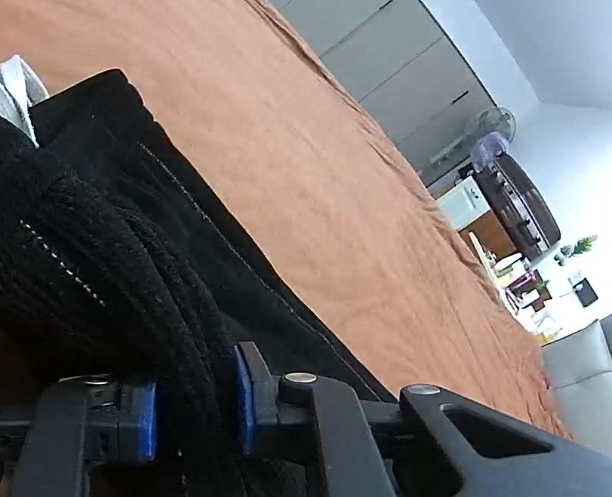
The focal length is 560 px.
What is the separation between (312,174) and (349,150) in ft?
1.06

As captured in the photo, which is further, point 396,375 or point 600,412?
point 600,412

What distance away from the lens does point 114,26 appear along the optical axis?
0.55m

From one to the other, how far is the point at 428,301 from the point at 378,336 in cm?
33.7

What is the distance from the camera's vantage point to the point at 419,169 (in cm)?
385.1

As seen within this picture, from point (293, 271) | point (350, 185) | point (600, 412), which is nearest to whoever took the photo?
point (293, 271)

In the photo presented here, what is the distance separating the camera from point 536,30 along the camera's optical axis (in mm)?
3105

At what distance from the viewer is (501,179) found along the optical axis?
9.099ft

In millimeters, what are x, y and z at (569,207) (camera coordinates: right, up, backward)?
(1430, 201, -2828)

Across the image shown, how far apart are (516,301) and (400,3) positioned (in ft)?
6.73

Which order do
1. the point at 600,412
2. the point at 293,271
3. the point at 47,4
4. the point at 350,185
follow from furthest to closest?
the point at 600,412
the point at 350,185
the point at 293,271
the point at 47,4

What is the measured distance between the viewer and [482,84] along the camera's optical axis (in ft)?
11.81

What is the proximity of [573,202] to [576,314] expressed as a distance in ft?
2.57

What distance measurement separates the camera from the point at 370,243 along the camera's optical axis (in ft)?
2.88

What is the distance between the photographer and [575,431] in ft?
5.41

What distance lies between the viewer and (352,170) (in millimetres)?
1073

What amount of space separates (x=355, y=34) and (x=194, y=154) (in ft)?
10.51

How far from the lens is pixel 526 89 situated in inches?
142.58

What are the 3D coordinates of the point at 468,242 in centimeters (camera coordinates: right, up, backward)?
(76.2, 2.2, -259.1)

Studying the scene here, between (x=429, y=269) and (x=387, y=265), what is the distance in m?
0.29

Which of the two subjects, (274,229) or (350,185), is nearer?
(274,229)

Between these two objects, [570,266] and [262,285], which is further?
[570,266]

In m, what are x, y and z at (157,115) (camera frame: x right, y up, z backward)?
(-0.140, 0.128, -0.520)
